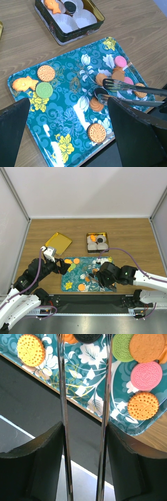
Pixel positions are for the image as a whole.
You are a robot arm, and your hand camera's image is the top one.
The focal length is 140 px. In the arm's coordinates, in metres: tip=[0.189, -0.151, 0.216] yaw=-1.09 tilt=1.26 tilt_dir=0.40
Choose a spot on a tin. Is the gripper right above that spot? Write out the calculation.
Tin: at (72, 36)
Going straight down, the gripper lands at: (49, 120)
Error right in the picture ≈ 0.053 m
Error up in the picture ≈ 0.237 m
Picture right, in the arm's axes = (cos(yaw), sin(yaw)) = (cos(-1.09), sin(-1.09)) = (0.462, -0.887)
Picture up, in the arm's axes = (-sin(yaw), cos(yaw)) = (0.887, 0.462)
Move = error right * picture right + error up * picture up = 0.053 * (0.462, -0.887) + 0.237 * (0.887, 0.462) = (0.235, 0.062) m
Target = tip + move = (0.189, -0.151) + (0.235, 0.062) = (0.424, -0.089) m
Distance to move = sqrt(0.235^2 + 0.062^2) = 0.243 m
Lined up (within 0.02 m)? 0.243 >= 0.02, so no
